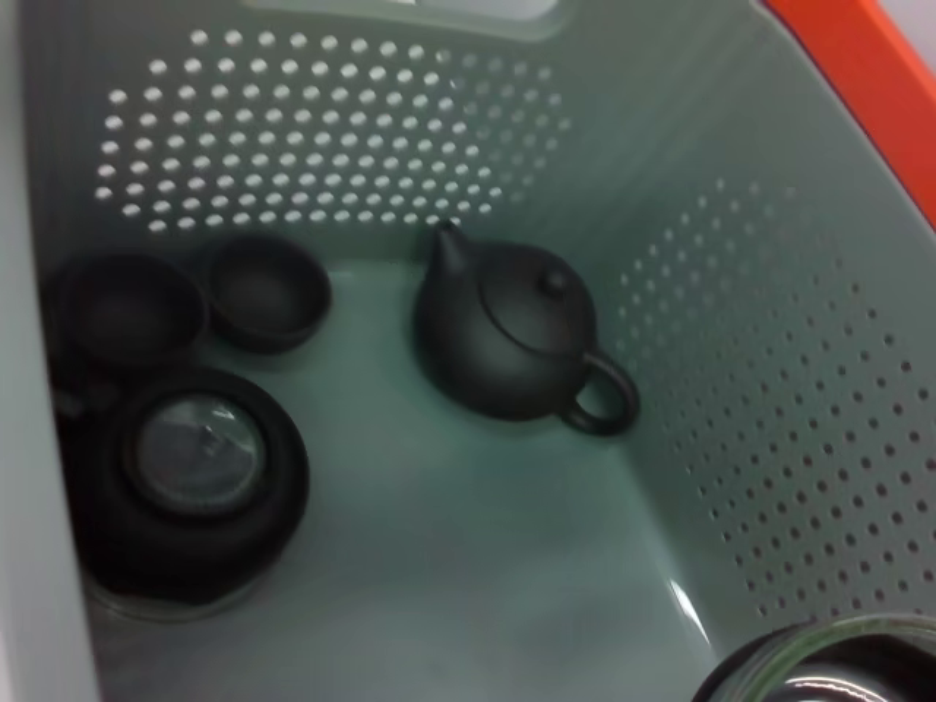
### Quick check: width of the black teapot (centimeters)? Return JSON.
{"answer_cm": 8}

### Depth to the bin, please. Report lengths in centimeters. Return JSON.
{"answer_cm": 32}

